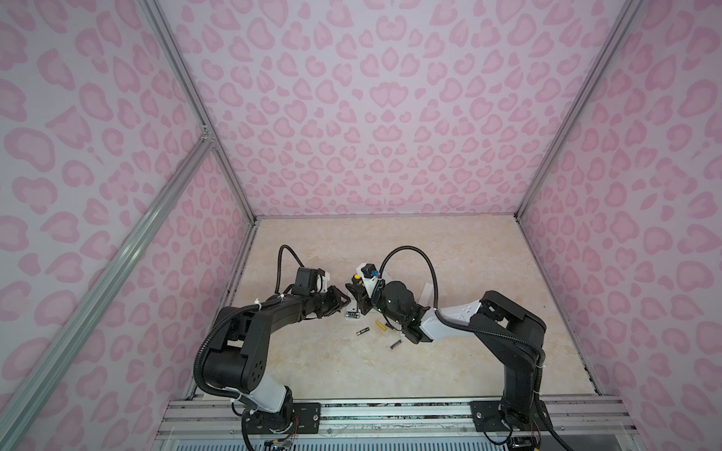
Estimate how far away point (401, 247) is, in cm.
73.5
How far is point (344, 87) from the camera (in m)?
0.869
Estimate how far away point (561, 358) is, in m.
0.858
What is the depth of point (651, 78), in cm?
69.3
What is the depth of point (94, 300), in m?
0.539
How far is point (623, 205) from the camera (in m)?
0.776
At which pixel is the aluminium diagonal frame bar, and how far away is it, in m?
(86, 310), 0.525 m
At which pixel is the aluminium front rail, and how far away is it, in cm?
(367, 420), 75.9 cm
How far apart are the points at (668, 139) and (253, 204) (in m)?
1.319
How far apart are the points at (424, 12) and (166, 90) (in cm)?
72.6
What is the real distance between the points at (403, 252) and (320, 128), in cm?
54.0
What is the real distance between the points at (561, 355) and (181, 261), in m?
1.183
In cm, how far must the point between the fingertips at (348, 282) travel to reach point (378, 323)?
17.9
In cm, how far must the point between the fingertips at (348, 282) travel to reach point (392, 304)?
20.2
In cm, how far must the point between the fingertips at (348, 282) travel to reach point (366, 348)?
21.3
